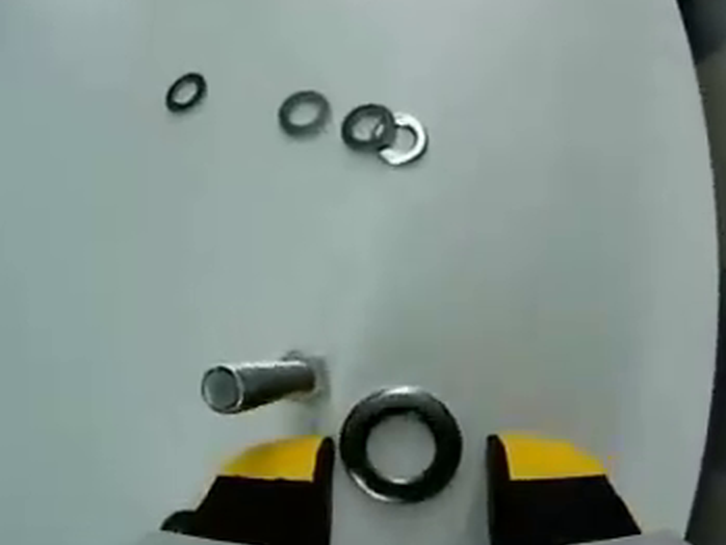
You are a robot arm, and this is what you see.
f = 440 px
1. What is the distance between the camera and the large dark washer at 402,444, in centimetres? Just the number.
12.8
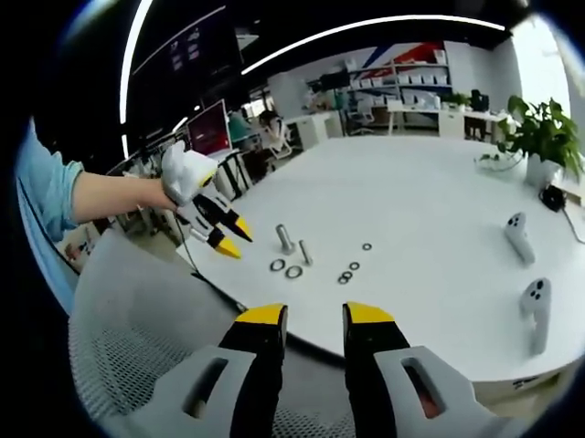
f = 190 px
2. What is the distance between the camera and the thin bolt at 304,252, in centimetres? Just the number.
36.9
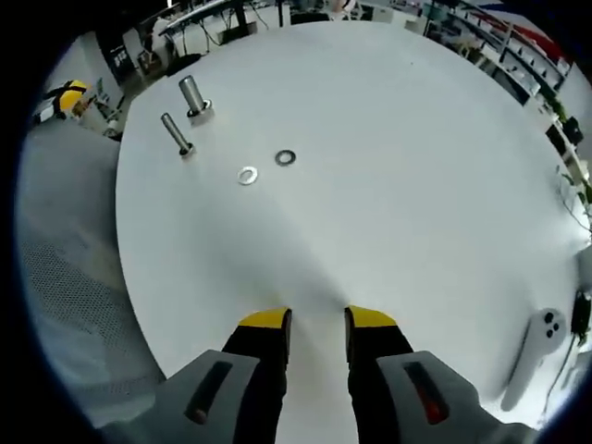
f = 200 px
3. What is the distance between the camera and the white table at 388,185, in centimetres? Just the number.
15.7
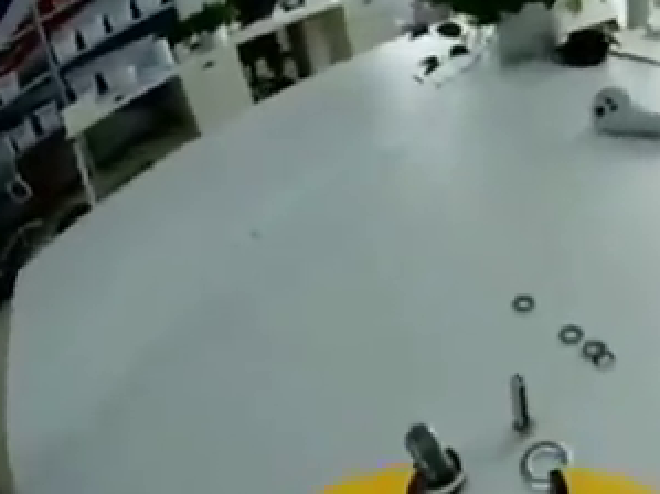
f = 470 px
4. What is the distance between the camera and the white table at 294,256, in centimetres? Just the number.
56.4
